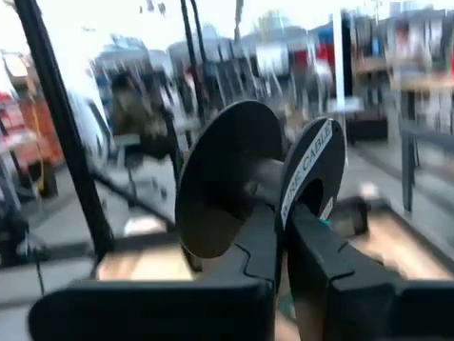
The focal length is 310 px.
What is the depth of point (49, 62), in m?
0.634
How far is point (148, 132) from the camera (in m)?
2.592
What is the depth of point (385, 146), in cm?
445.4
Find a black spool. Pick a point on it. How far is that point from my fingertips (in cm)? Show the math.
Where the fingertips would meet: pixel (277, 220), depth ≈ 10.9 cm
Black spool: pixel (237, 174), depth ≈ 12.9 cm
Forward = object depth − fingertip depth = 12.9 − 10.9 = 2.0 cm
Right of the fingertips ≈ -1.5 cm
Down from the fingertips ≈ -1.6 cm
Total distance = √(forward² + right² + down²) = √(2.0² + (-1.5)² + (-1.6)²) = 3.0 cm
